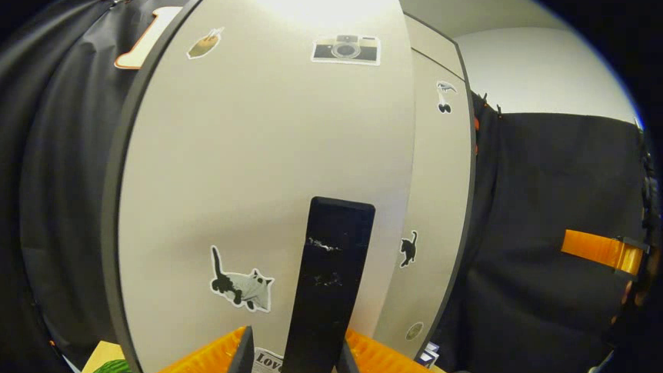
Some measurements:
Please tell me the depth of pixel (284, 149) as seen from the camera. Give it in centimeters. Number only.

14.8

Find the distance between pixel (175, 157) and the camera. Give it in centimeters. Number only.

14.8

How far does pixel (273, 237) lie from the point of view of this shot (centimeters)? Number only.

14.3

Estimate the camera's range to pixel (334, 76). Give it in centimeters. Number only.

15.3

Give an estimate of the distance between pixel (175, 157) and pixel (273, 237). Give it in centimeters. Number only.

9.6

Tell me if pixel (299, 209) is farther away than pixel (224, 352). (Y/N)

Y

